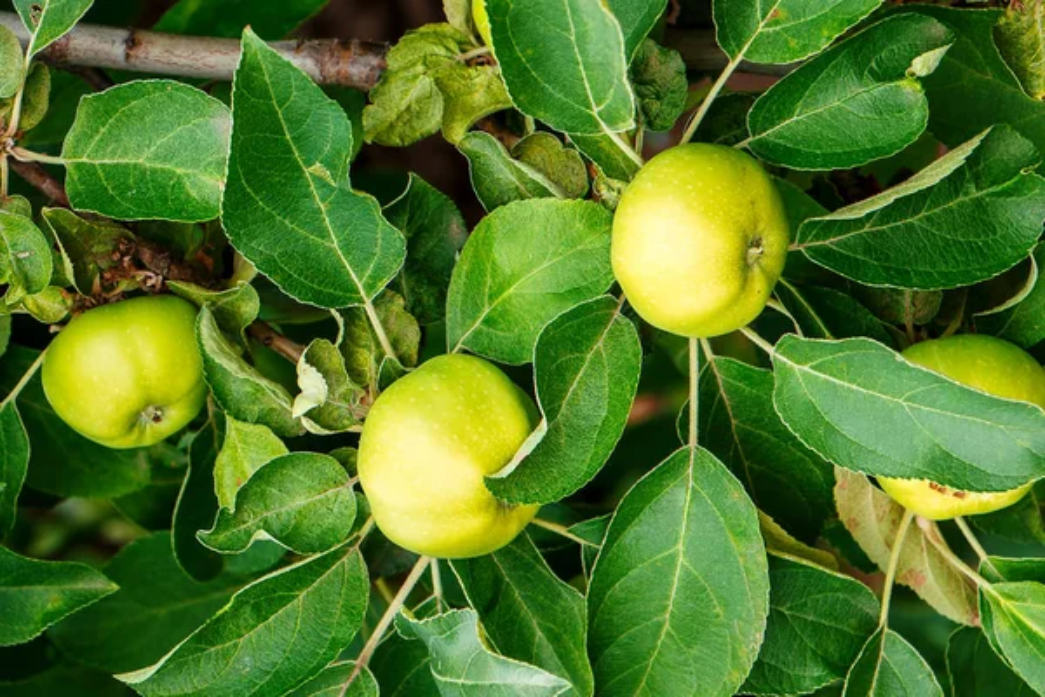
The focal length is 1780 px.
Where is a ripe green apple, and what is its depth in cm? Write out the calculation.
Location: (444, 457)
Endpoints: (431, 554), (460, 356)
Span in pixels = √((460 - 431)² + (554 - 356)²) = 200 px
Real span ≈ 6.6 cm
Distance = focal length × real span / span in pixels = 1780 × 6.6 / 200 = 58.7 cm
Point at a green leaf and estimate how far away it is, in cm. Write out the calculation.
Location: (302, 190)
Endpoints: (246, 33), (347, 305)
Span in pixels = √((347 - 246)² + (305 - 33)²) = 290 px
Real span ≈ 9.6 cm
Distance = focal length × real span / span in pixels = 1780 × 9.6 / 290 = 58.9 cm
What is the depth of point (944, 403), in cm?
55.3
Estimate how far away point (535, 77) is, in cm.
57.1
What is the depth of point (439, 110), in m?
0.632
